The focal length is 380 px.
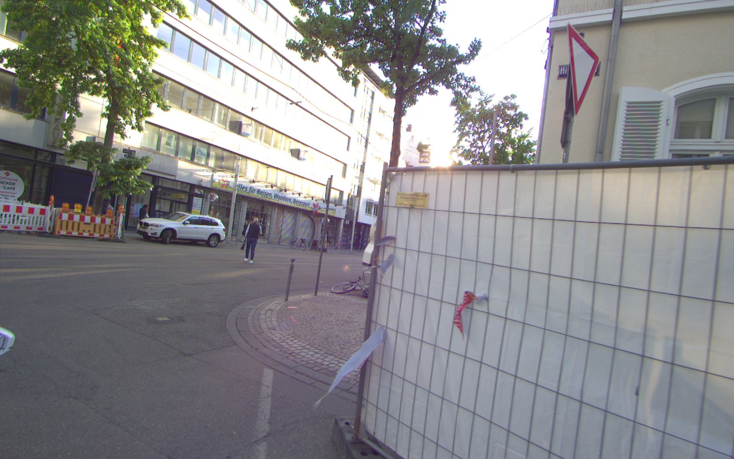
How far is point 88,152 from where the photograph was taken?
56.4 ft

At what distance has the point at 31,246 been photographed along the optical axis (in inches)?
438

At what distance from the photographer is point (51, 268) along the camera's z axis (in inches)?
326

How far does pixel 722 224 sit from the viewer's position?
145 cm

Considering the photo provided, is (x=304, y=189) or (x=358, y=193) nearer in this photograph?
(x=304, y=189)

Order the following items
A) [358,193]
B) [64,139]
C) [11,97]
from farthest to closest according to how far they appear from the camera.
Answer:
[358,193] → [11,97] → [64,139]

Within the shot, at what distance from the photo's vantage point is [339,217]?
143 feet

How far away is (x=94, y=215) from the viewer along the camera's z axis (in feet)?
58.3

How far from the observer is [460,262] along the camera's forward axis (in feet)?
7.38

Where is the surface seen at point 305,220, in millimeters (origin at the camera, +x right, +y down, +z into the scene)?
(-6601, -1891, 39282)

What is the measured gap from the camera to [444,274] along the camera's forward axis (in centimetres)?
231

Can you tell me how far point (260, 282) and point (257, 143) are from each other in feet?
75.9

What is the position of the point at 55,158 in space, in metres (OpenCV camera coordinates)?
(-16.23, -4.06, 19.56)

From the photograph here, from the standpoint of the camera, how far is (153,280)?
8.43 m

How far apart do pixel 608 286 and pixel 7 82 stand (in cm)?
2714

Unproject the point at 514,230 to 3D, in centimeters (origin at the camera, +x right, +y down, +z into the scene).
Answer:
(78, -5, 202)

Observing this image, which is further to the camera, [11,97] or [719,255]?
[11,97]

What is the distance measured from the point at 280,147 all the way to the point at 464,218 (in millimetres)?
34842

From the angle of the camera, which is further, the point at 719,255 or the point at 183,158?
the point at 183,158

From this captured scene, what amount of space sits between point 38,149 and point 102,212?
4.76m

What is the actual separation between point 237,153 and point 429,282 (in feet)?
98.6

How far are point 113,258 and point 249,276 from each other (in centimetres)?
398

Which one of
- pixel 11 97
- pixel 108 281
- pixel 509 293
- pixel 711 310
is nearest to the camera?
pixel 711 310
